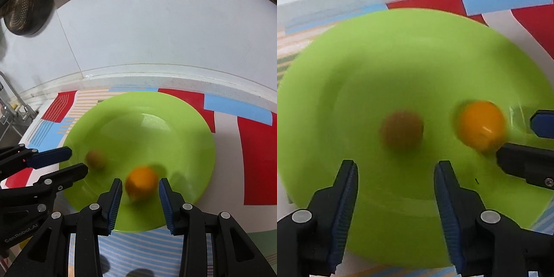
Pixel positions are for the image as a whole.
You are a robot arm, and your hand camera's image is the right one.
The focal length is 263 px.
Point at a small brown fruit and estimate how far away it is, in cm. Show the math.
Position in the image: (401, 130)
Edges: (380, 131), (423, 131)
Size in pixels = 423 - 380 = 43 px
Real size ≈ 2.8 cm
Distance from the camera = focal length × real size / size in pixels = 263 × 2.8 / 43 = 17.1 cm
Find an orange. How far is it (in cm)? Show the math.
Position in the image: (480, 125)
Edges: (470, 147), (495, 104)
Size in pixels = √((495 - 470)² + (147 - 104)²) = 50 px
Real size ≈ 3.4 cm
Distance from the camera = focal length × real size / size in pixels = 263 × 3.4 / 50 = 17.9 cm
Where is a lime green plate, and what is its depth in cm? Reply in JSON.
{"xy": [399, 51], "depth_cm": 22.7}
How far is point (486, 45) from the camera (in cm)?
22.5
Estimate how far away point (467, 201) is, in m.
0.087
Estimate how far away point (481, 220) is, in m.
0.074
